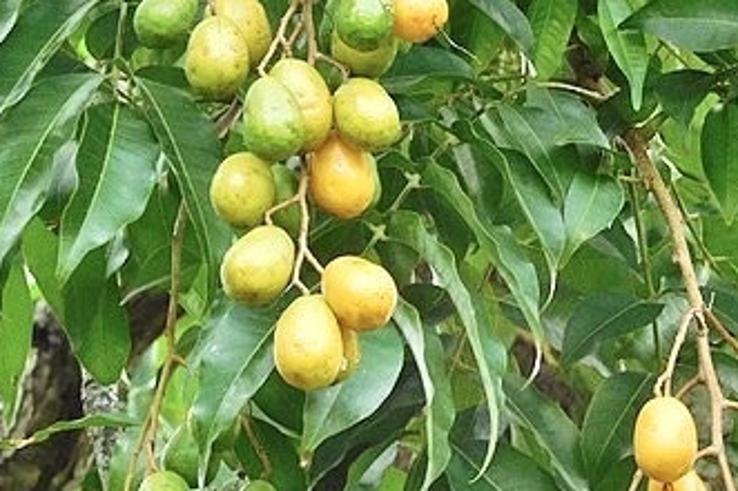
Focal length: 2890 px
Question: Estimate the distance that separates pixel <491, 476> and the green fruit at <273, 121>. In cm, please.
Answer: 21.7

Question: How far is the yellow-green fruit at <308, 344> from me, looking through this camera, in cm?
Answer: 107.7

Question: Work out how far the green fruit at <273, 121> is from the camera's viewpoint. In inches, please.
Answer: 42.6

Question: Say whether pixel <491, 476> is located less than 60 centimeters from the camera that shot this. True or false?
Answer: False.

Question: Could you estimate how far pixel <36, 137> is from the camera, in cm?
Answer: 117.1

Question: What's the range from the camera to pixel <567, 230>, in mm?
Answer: 1279

